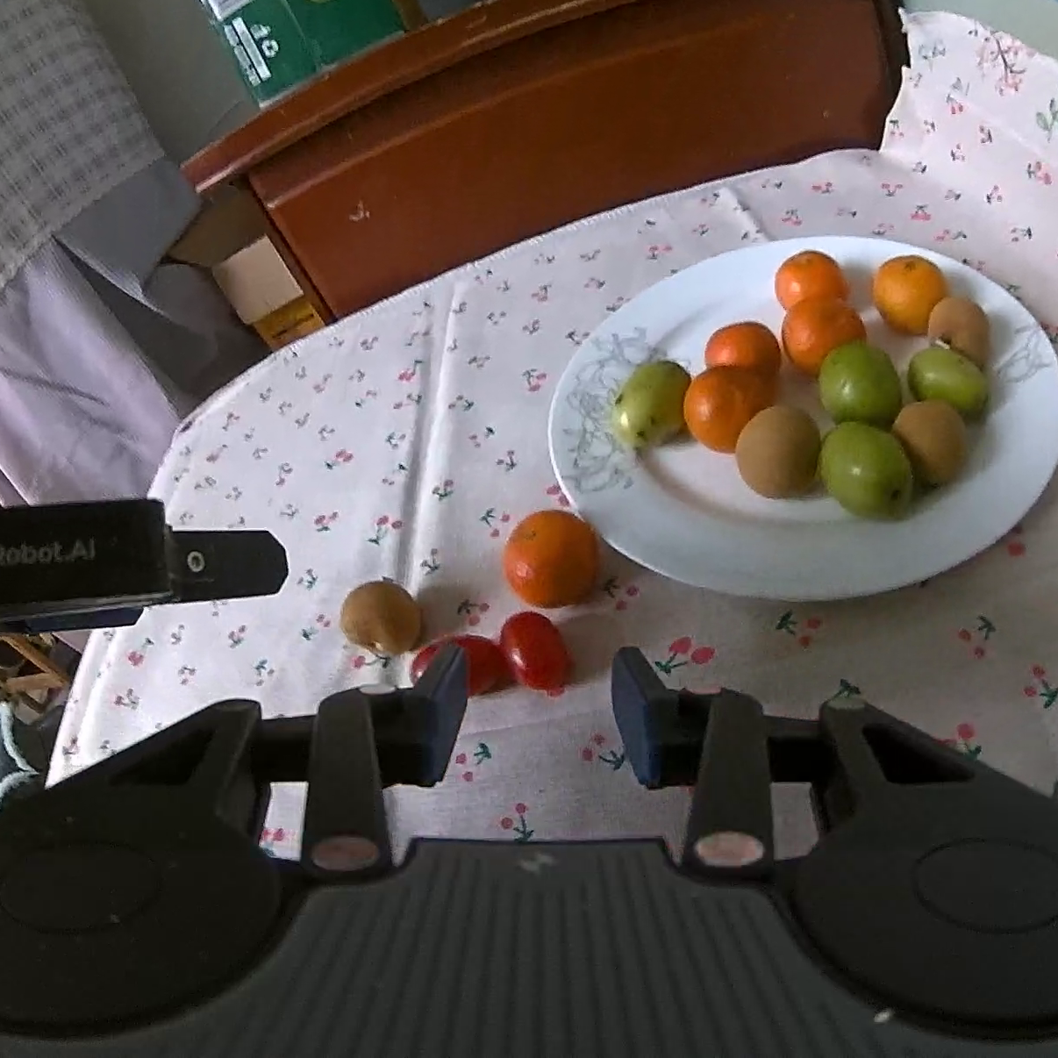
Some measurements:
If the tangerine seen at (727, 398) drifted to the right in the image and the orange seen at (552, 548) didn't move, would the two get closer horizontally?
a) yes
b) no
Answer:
b
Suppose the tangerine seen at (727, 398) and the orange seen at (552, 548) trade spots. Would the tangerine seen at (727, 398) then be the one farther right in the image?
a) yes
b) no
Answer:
b
